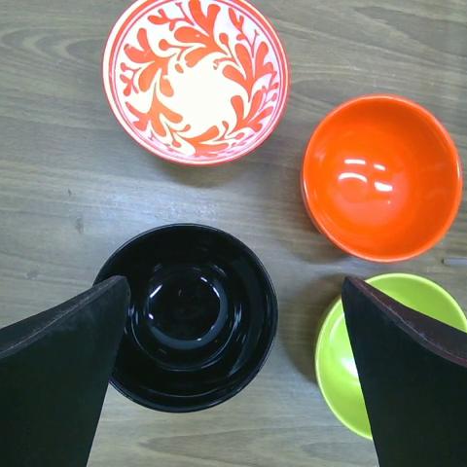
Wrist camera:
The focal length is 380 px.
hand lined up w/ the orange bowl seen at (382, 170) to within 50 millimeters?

Nope.

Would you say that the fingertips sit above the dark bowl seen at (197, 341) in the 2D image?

Yep.

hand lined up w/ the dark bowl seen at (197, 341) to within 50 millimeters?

Nope.

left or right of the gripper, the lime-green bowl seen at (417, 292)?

right

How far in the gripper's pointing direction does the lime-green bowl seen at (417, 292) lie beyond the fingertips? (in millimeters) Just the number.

62

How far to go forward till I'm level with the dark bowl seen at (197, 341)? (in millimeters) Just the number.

35

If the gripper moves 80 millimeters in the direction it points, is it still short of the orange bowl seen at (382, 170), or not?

Yep.

